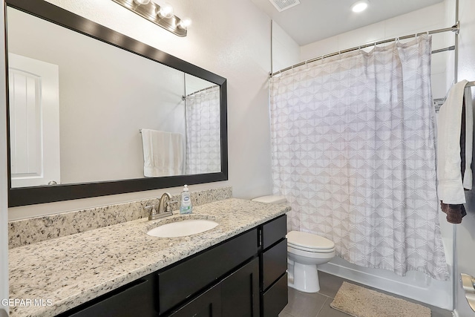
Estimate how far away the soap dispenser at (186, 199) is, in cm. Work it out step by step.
Edges: (186, 184), (185, 214)
Actual size ≈ 18.2 cm
Size in pixels = √((186 − 185)² + (214 − 184)²) = 30 px
Focal length ≈ 210 px
Depth = focal length × actual size ÷ size in pixels = 210 × 18.2 ÷ 30 = 127.4 cm
